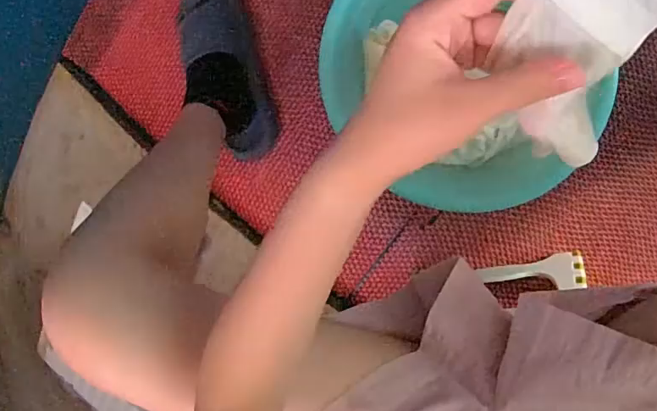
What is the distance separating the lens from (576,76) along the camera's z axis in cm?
19.3

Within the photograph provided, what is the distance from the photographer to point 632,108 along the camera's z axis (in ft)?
1.925

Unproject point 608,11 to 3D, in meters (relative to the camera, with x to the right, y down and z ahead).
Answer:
(0.111, -0.083, 0.182)

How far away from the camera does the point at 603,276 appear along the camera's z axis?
2.230ft

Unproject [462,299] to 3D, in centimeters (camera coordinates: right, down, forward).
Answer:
(12.5, 8.9, 47.6)

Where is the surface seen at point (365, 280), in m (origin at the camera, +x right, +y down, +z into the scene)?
(0.053, 0.108, 0.752)

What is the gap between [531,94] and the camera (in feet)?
0.662

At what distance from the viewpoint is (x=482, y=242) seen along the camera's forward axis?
2.308ft

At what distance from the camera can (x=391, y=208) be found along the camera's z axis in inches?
28.70

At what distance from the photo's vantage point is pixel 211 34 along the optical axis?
0.727 metres

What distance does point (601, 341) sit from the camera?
370mm

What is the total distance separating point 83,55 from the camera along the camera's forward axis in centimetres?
77.6
